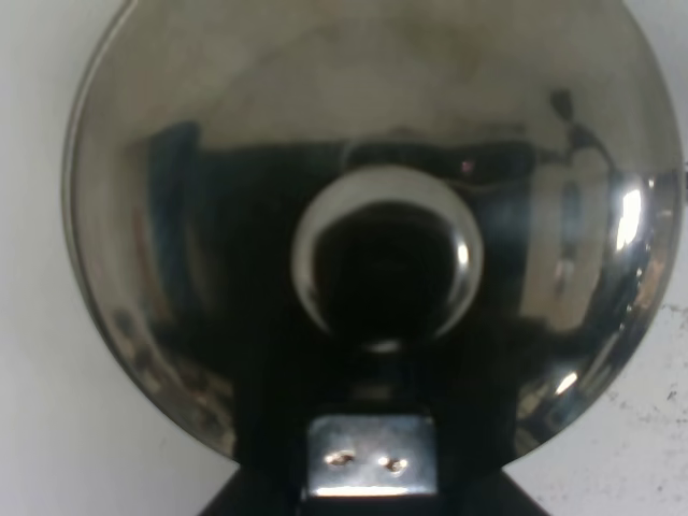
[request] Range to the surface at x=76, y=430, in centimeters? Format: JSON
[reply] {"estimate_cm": 17.3}
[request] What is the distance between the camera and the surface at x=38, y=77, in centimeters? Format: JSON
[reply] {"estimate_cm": 15.9}
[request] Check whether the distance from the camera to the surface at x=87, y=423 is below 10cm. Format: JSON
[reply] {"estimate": false}
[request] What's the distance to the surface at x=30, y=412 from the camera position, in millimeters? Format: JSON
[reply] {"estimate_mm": 174}
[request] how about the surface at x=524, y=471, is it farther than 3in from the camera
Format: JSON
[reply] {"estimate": true}
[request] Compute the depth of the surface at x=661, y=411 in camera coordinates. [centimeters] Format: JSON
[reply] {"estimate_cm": 16.1}
